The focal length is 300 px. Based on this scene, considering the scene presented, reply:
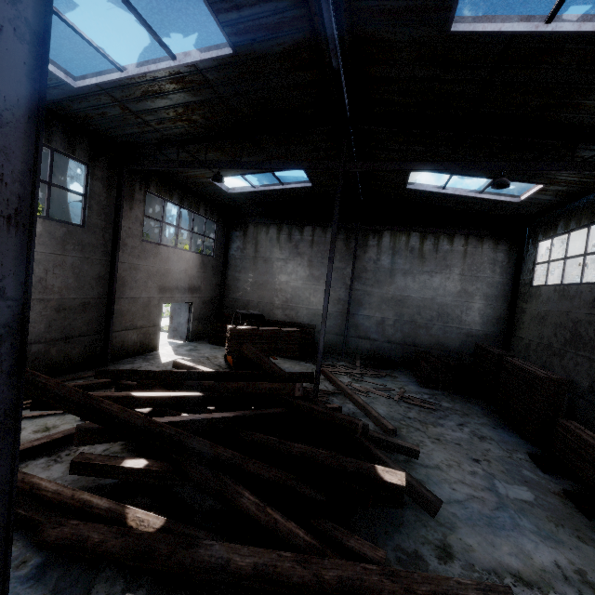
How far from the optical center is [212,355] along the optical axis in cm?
1401

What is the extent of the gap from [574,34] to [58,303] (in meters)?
13.5

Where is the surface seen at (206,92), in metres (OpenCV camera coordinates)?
(-2.33, -5.27, 7.65)

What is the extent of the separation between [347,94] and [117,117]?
6.70 m

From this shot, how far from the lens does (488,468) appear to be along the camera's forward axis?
692 centimetres

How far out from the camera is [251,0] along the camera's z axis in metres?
5.23

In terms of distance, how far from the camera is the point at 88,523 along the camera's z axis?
3701mm

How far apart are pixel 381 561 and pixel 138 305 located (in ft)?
38.8

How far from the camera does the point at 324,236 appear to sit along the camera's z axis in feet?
55.8

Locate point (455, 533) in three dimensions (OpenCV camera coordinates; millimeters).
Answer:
(2570, 3843, 4852)

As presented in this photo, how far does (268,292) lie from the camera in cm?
1794

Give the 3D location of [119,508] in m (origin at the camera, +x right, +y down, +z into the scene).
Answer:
(-2.43, 2.88, 4.06)

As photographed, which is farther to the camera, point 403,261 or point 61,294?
point 403,261

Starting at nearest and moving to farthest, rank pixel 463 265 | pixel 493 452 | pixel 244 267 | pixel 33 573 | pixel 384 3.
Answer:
pixel 33 573 < pixel 384 3 < pixel 493 452 < pixel 463 265 < pixel 244 267

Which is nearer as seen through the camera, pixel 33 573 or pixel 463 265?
pixel 33 573

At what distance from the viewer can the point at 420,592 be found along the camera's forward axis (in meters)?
2.87

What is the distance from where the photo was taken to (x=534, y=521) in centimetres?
534

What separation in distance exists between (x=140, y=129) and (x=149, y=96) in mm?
1940

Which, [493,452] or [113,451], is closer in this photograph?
[113,451]

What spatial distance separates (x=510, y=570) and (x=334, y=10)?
31.1ft

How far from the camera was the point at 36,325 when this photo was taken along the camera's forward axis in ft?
28.5

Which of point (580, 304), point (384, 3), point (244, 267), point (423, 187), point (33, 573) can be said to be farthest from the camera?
point (244, 267)

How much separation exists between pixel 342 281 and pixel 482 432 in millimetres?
9818
